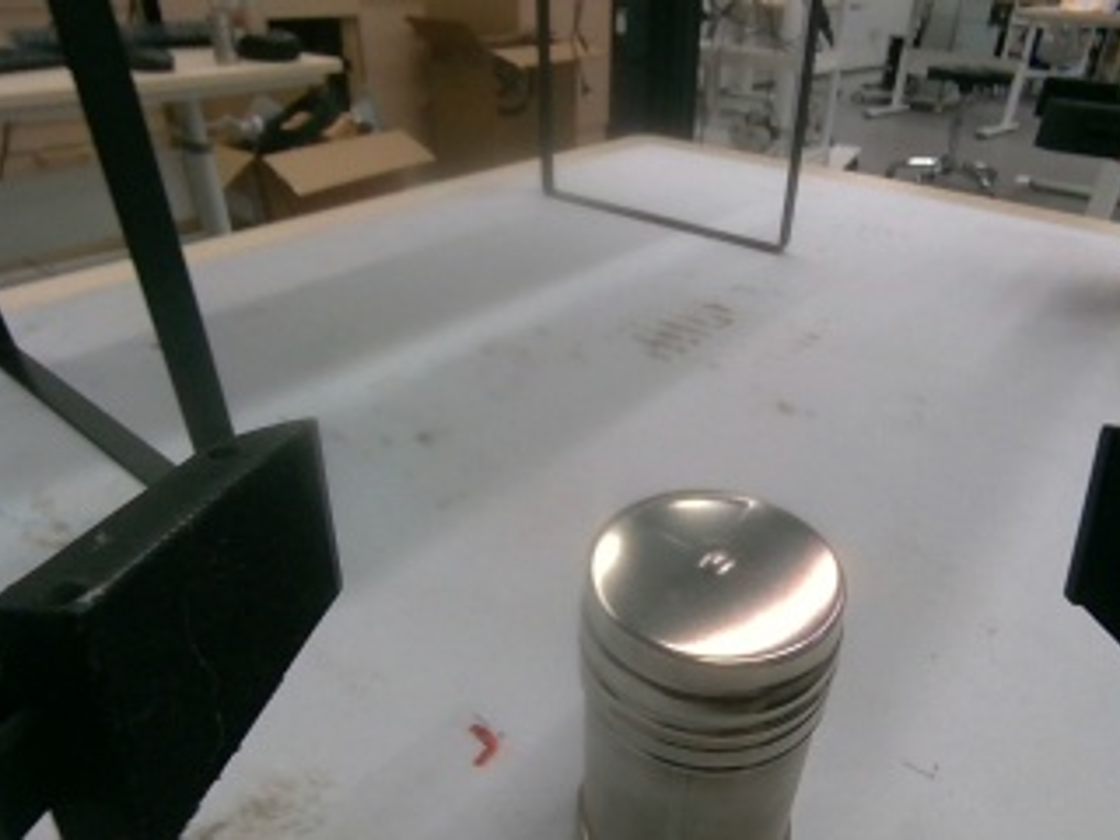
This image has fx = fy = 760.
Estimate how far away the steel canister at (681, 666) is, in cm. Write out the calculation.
True span ≈ 3.8 cm
Opposite edges: (581, 665), (830, 669)
Span in pixels = sqrt((830 - 581)^2 + (669 - 665)^2) = 249 px
Distance from the camera = focal length * true span / span in pixels = 760 * 3.8 / 249 = 11.6 cm
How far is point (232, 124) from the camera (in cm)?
232.7
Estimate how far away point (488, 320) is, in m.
0.381
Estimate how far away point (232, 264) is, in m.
0.432
